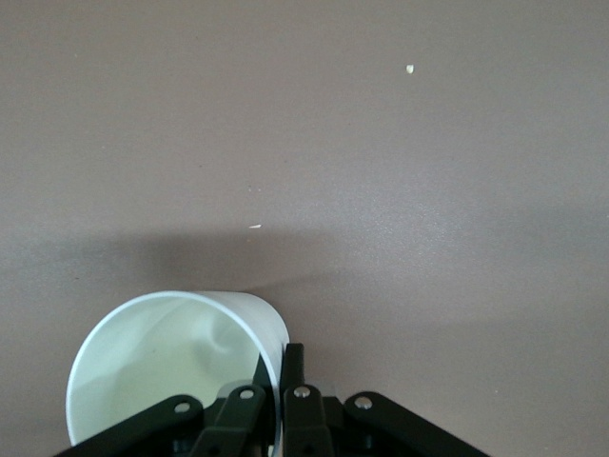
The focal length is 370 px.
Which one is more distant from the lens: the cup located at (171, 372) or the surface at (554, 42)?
the surface at (554, 42)
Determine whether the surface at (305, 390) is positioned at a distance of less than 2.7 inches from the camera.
no
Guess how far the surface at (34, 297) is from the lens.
roughly 8.0 inches
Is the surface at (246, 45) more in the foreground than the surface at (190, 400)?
no
